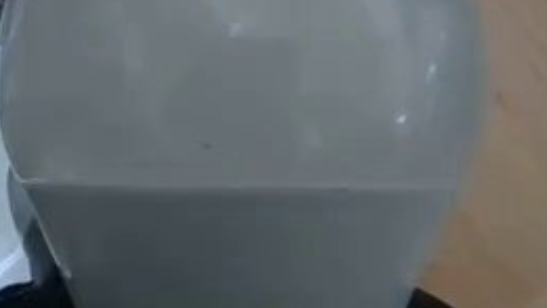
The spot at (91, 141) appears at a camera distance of 0.06 m.
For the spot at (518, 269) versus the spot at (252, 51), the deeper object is the spot at (518, 269).
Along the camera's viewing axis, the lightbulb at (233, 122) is 0.06 m out.
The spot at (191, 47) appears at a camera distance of 0.06 m.
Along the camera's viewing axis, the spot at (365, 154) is 0.07 m out.
